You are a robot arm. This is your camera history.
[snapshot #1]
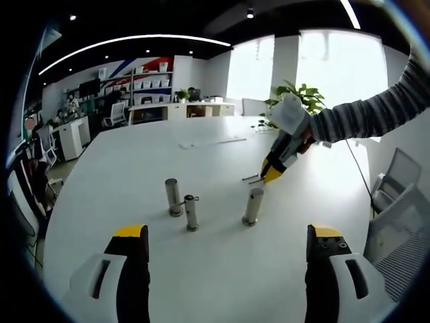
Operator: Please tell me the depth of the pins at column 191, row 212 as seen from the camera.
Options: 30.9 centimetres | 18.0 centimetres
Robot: 18.0 centimetres
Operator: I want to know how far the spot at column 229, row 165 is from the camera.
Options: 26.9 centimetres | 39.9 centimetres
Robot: 39.9 centimetres
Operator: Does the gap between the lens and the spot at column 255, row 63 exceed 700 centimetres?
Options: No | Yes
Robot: No
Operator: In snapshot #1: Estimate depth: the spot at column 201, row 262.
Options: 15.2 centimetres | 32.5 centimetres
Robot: 15.2 centimetres
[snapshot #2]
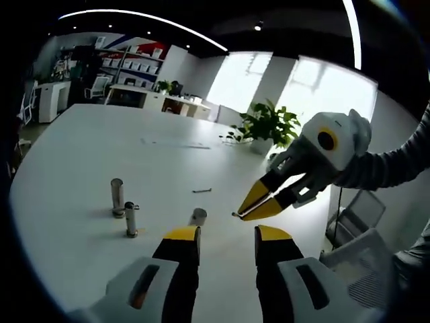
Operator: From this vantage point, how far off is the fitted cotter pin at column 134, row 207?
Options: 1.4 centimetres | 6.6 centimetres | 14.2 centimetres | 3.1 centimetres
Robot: 14.2 centimetres
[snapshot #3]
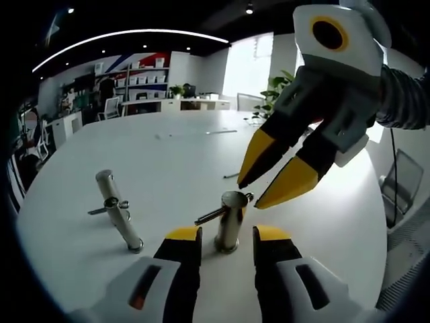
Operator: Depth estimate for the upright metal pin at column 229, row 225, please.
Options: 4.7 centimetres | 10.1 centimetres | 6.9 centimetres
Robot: 10.1 centimetres
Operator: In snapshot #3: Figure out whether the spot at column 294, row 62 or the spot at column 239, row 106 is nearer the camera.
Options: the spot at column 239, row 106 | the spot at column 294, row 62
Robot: the spot at column 239, row 106
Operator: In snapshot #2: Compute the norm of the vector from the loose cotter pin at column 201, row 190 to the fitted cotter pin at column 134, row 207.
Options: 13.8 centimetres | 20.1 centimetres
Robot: 20.1 centimetres
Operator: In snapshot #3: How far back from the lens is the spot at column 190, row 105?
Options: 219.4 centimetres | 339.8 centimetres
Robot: 339.8 centimetres
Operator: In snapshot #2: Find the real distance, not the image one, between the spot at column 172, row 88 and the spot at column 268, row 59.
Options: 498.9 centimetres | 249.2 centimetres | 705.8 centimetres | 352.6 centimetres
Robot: 249.2 centimetres
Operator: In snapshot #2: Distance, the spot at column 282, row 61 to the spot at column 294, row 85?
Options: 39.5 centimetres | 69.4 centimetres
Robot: 69.4 centimetres
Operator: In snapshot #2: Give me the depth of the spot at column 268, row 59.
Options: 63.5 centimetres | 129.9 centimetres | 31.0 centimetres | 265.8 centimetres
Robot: 265.8 centimetres
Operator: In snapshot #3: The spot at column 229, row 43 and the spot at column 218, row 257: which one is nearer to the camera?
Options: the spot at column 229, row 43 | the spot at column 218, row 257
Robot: the spot at column 218, row 257
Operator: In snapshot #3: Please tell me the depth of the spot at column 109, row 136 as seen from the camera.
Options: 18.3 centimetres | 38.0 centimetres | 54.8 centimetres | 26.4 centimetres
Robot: 38.0 centimetres
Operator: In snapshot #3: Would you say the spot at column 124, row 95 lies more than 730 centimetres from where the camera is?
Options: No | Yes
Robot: No
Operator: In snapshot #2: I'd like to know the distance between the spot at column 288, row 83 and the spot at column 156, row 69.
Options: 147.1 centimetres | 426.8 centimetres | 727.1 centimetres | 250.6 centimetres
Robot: 426.8 centimetres
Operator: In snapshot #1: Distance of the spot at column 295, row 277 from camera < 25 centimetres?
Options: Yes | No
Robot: Yes
